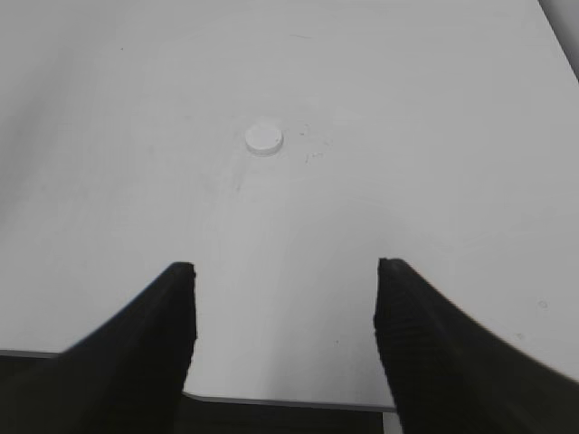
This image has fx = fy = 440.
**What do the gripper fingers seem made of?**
Black plastic or rubber, it seems.

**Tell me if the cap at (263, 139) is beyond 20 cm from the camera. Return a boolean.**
True

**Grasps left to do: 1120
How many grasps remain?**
1120 grasps

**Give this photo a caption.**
A small white disc sits on a plain white surface in front of two dark gripper fingers.

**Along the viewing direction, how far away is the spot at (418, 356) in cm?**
Looks like 9.0 cm.

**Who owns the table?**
The photo can't show who owns it.

